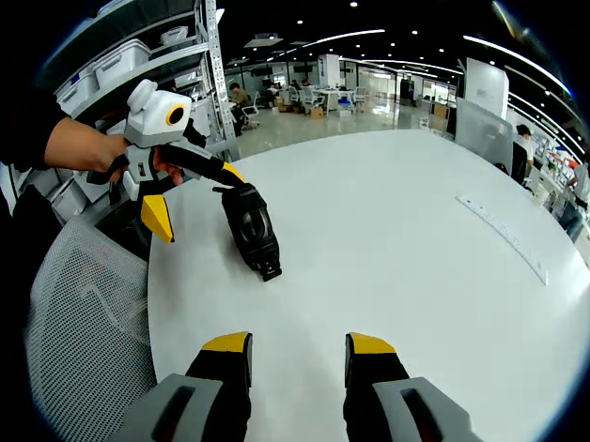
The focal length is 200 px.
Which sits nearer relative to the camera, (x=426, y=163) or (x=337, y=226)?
(x=337, y=226)

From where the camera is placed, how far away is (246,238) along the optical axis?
228 millimetres

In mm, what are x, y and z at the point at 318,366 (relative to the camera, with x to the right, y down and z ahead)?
(21, 129, 142)

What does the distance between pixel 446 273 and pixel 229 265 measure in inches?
11.03

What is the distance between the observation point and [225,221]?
314 mm

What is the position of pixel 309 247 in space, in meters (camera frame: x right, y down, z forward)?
(0.019, 0.034, 0.253)

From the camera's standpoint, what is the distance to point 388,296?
0.608 ft

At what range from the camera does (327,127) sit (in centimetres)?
279.3

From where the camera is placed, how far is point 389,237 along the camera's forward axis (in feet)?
0.81

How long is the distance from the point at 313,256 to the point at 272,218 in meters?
0.10

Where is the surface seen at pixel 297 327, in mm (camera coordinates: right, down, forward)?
(2, 104, 175)

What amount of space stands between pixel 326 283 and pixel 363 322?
2.35 inches

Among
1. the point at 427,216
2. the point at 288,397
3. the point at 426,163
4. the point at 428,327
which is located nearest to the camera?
the point at 288,397

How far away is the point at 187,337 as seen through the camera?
17.0 cm

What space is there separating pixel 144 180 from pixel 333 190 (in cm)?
29.6

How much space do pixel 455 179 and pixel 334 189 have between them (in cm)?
31.5

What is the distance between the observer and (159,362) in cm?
14.2

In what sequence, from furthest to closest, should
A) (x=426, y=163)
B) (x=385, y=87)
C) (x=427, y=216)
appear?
(x=385, y=87) → (x=426, y=163) → (x=427, y=216)

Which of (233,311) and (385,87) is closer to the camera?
(233,311)

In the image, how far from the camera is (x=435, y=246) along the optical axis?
22.3cm

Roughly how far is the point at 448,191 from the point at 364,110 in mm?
4215

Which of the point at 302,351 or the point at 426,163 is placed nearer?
the point at 302,351

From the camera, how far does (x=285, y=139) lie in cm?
265.3
